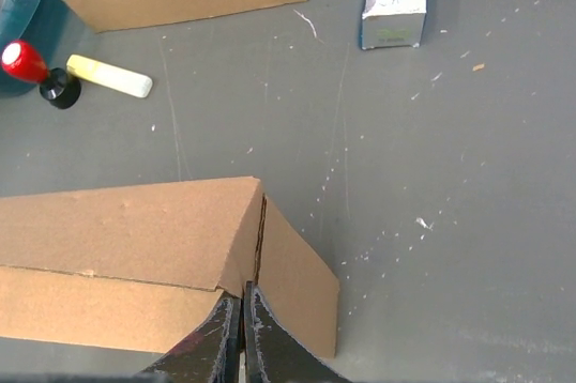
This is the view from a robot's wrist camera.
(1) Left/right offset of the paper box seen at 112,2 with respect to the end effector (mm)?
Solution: left 143 millimetres
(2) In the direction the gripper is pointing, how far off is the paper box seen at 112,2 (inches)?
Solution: about 15.2 inches
